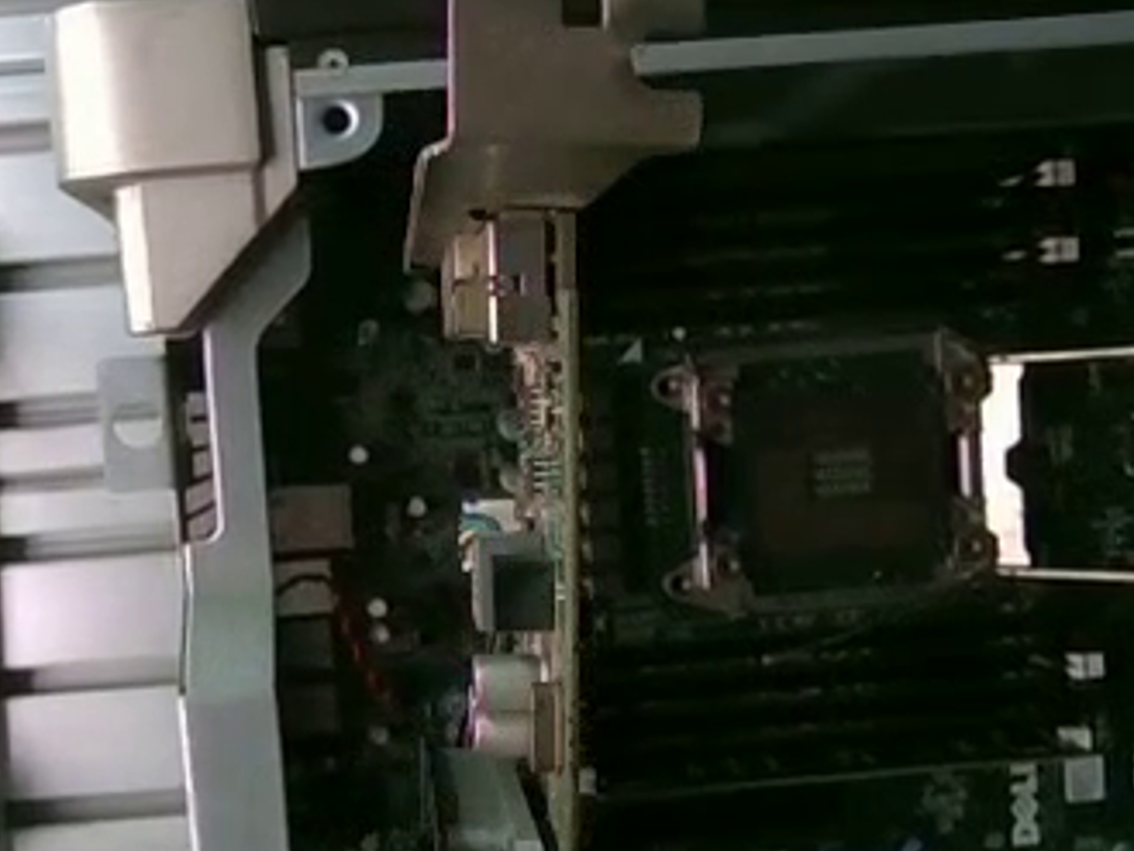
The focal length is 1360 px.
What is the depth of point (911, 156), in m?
0.378
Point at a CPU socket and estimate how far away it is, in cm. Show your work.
Position in the image: (832, 446)
Opposite edges: (692, 486), (980, 461)
Size in pixels = √((980 - 692)² + (486 - 461)²) = 289 px
Real size ≈ 8.2 cm
Distance = focal length × real size / size in pixels = 1360 × 8.2 / 289 = 38.6 cm
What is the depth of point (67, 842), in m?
0.406
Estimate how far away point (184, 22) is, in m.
0.228
